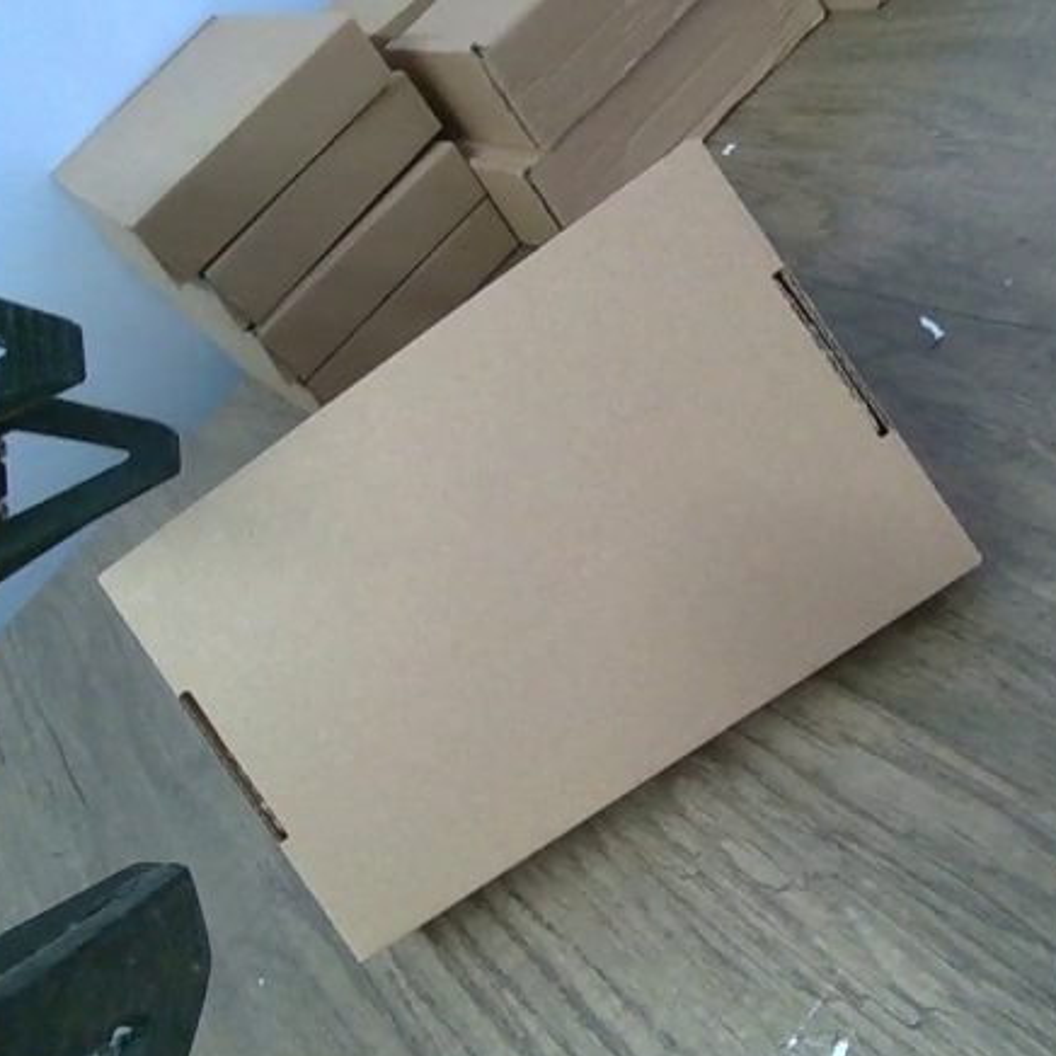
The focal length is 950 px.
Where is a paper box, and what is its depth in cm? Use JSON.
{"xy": [621, 502], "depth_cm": 24.5}
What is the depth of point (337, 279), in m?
0.440
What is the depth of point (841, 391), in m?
0.239
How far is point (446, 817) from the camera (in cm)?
25.6
